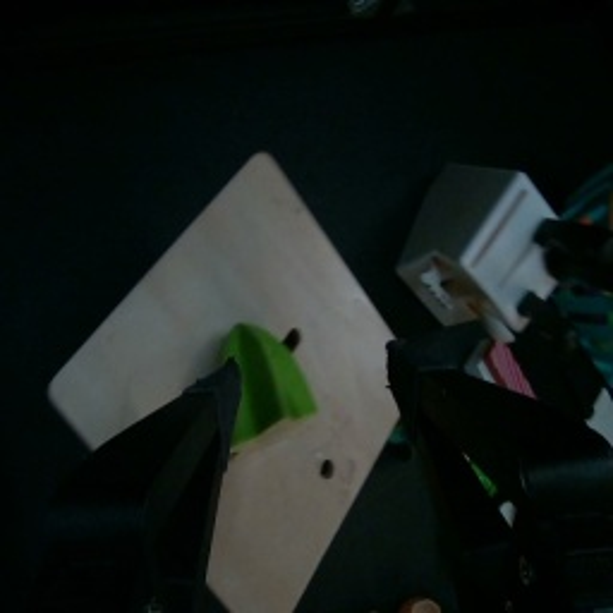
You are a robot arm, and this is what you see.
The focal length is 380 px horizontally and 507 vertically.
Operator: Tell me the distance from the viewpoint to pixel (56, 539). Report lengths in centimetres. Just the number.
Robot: 6.8
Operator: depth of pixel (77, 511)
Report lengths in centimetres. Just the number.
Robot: 6.9
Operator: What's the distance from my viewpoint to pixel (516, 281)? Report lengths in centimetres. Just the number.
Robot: 24.2
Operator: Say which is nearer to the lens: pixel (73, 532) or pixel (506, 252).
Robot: pixel (73, 532)
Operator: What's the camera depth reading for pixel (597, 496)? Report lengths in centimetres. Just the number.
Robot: 7.2
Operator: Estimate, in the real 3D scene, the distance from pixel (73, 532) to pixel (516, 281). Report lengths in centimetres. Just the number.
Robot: 25.3
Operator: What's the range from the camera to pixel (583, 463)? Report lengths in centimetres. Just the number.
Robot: 7.2
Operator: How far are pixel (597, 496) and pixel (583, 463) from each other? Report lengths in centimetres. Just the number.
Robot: 0.5
